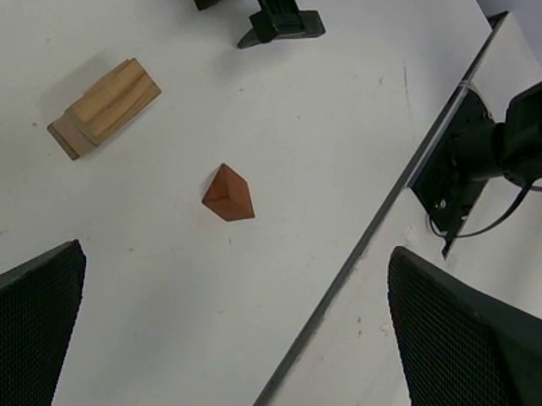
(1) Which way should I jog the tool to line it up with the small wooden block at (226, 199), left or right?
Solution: Hmm, left.
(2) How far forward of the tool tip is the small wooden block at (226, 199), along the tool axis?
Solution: It's 0.17 meters.
